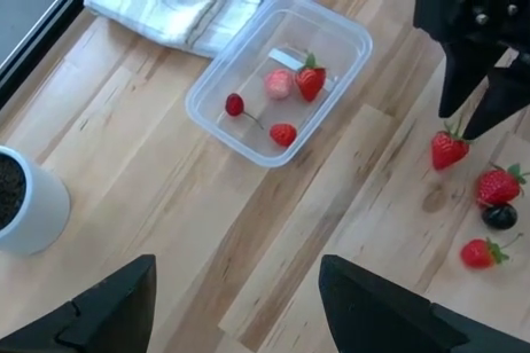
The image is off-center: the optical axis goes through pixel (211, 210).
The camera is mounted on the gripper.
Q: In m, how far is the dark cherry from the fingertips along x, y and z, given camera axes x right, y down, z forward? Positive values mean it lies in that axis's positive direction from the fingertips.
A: (0.252, -0.013, 0.226)
